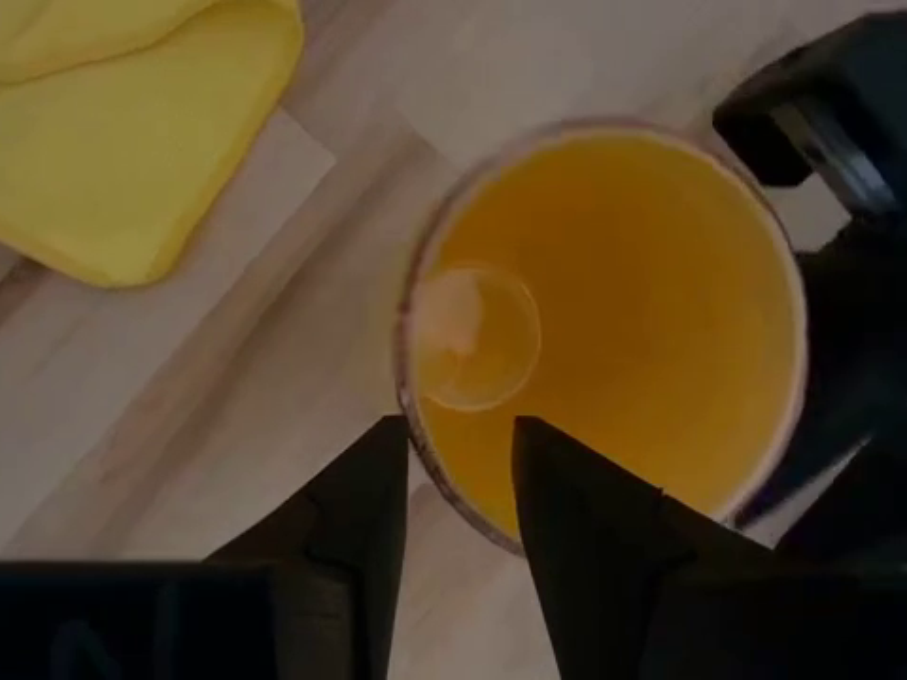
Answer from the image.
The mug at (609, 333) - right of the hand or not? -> Yes.
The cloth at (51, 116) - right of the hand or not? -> No.
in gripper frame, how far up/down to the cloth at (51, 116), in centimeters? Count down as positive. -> -5.8
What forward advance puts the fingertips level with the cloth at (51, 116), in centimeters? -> 8.9
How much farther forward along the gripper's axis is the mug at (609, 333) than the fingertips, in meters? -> 0.051
